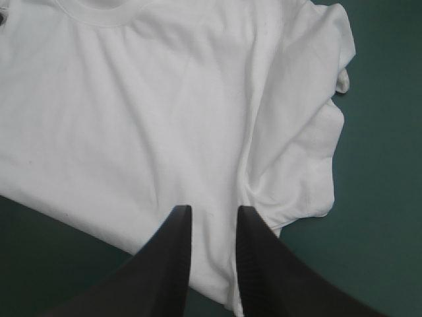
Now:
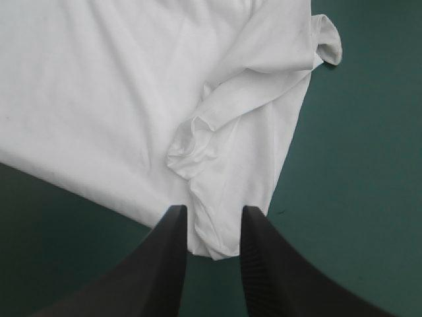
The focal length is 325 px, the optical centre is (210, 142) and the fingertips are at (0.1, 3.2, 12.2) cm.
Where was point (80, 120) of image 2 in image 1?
[93, 162]
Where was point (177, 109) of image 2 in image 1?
[184, 145]
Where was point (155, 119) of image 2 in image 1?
[164, 156]
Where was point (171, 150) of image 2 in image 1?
[178, 186]
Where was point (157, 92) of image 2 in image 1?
[166, 129]
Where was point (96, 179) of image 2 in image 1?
[106, 219]
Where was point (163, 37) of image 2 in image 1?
[170, 77]
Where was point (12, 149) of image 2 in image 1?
[32, 192]
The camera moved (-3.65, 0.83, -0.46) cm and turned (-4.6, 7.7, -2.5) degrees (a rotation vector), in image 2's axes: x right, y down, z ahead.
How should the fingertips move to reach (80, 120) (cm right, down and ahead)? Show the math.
Same point in image 1: (93, 162)
Lens distortion: small
Without the rotation = (93, 162) rotated by (4.6, -7.7, 2.5) degrees = (41, 130)
Disparity in x = 41 - 80 = -39 px
Pixels from centre = 41 - 210 = -169 px
Depth = (focal length * move right - pixels from centre * move ahead) / disparity = (325 * (-3.65) - (-169) * (-0.46)) / (-39) = (-1186.25 - 77.74) / (-39) = -1263.99 / (-39) = 32.4 cm
Right of the camera = (x - centre x) * depth / focal length = (80 - 210) * 32.4 / 325 = -13.0 cm
Down from the camera = (y - centre y) * depth / focal length = (120 - 142) * 32.4 / 325 = -2.2 cm
Offset = (right, down, depth) - fingertips = (-13.0, -2.2, 32.4) - (0.1, 3.2, 12.2) = (-13.1, -5.4, 20.2) cm
Between the fingers? no
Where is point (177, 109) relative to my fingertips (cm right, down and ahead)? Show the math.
Same point in image 1: (184, 145)
Lens distortion: small
Without the rotation = (184, 145) rotated by (4.6, -7.7, 2.5) degrees = (140, 116)
Disparity in x = 140 - 177 = -37 px
Pixels from centre = 140 - 210 = -70 px
Depth = (focal length * move right - pixels from centre * move ahead) / disparity = (325 * (-3.65) - (-70) * (-0.46)) / (-37) = (-1186.25 - 32.2) / (-37) = -1218.45 / (-37) = 32.9 cm
Right of the camera = (x - centre x) * depth / focal length = (177 - 210) * 32.9 / 325 = -3.3 cm
Down from the camera = (y - centre y) * depth / focal length = (109 - 142) * 32.9 / 325 = -3.3 cm
Offset = (right, down, depth) - fingertips = (-3.3, -3.3, 32.9) - (0.1, 3.2, 12.2) = (-3.4, -6.5, 20.7) cm
Between the fingers? no
